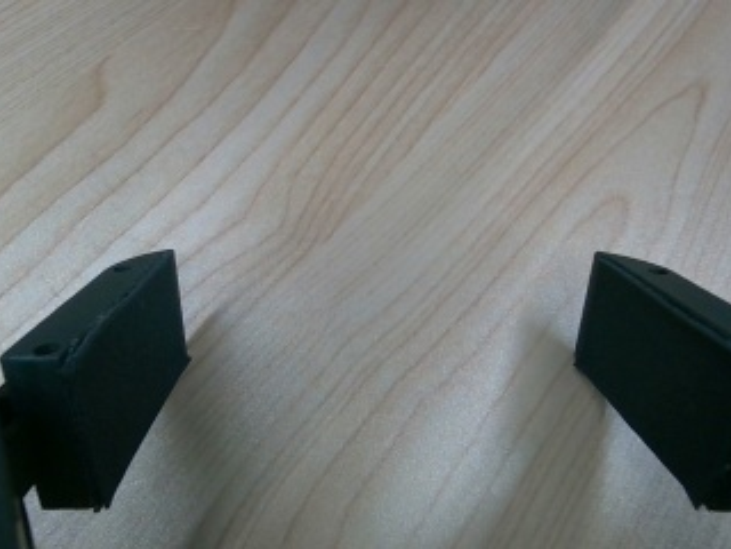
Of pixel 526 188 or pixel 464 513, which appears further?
pixel 526 188

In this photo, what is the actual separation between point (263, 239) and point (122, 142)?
0.05 meters

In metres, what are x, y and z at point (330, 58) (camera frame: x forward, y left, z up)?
(0.139, 0.010, 0.061)

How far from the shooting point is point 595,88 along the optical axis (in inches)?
5.43

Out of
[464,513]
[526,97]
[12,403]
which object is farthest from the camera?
[526,97]

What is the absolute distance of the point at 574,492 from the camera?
0.09 metres

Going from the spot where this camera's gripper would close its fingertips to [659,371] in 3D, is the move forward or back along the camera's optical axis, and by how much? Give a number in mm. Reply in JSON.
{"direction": "back", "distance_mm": 41}

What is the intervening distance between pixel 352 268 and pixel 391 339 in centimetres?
1.8

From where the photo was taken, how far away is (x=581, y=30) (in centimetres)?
14.8

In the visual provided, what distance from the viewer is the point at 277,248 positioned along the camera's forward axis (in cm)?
11.3

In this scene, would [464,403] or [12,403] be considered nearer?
[12,403]

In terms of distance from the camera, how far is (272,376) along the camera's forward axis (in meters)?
0.10

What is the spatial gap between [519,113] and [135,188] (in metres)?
0.10

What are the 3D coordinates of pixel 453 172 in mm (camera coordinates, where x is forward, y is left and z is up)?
(124, -22, 25)

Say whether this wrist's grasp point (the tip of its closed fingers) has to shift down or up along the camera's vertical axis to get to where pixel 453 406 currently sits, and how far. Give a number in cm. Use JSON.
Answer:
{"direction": "down", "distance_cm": 1.9}

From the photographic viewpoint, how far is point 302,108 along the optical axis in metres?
0.13

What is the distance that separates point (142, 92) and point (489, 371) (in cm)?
11.4

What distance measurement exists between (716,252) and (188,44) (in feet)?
0.48

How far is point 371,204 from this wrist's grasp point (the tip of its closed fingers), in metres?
0.03

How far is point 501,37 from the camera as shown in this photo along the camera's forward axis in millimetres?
145

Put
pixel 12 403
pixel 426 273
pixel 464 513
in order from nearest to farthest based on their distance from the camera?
pixel 12 403 < pixel 464 513 < pixel 426 273

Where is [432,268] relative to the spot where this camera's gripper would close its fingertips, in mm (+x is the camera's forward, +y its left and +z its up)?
(-2, -11, 9)

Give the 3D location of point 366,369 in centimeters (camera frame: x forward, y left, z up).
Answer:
(10.2, 0.0, -1.9)

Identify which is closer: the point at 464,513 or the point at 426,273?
the point at 464,513

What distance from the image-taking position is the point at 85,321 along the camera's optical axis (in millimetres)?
68

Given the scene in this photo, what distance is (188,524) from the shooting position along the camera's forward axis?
88mm

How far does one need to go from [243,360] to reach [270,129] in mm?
61
